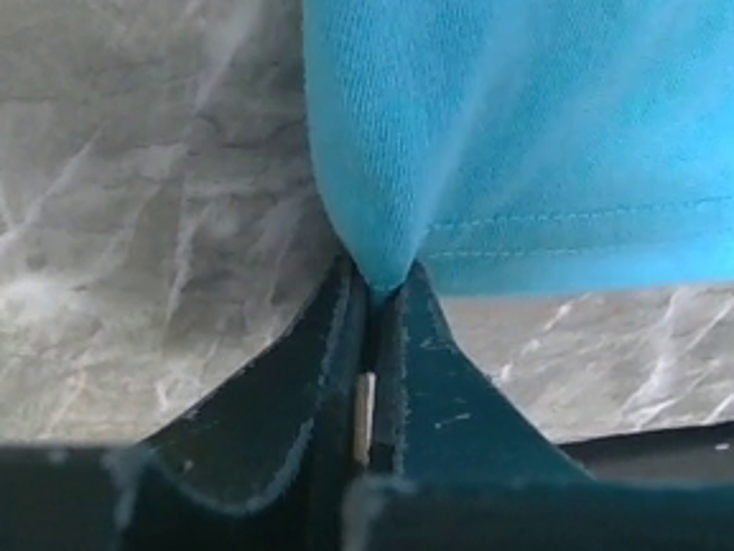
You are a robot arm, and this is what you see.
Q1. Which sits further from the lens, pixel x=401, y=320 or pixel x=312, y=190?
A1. pixel x=312, y=190

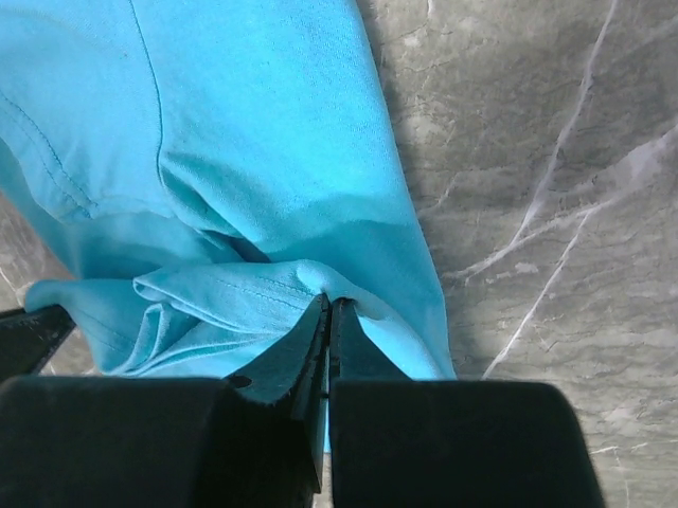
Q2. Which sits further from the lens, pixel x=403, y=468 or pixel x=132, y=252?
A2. pixel x=132, y=252

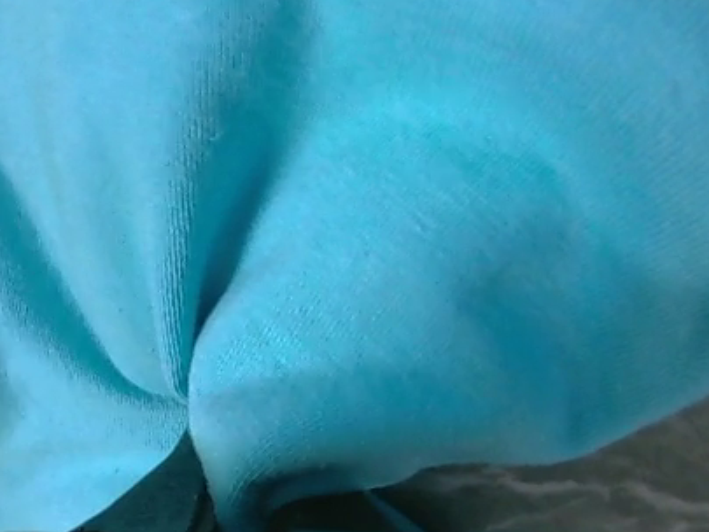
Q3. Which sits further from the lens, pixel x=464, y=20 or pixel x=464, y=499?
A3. pixel x=464, y=499

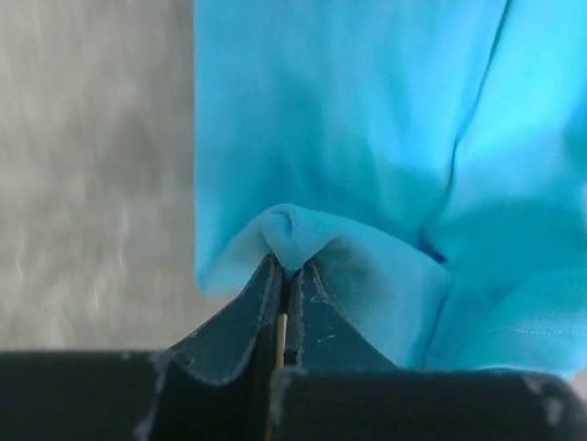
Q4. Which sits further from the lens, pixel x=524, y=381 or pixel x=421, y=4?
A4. pixel x=421, y=4

